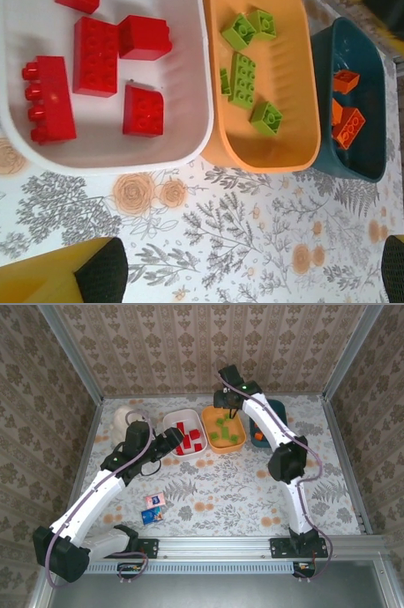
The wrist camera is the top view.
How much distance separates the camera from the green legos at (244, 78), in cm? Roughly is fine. About 43 cm
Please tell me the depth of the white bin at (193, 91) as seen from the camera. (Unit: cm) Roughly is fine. About 33 cm
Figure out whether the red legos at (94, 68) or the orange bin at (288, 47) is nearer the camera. The red legos
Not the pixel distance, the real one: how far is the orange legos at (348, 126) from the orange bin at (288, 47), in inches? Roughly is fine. About 7 in
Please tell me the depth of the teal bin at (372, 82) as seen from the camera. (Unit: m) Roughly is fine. About 0.60 m
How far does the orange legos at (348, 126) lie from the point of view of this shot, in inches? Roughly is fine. About 22 in
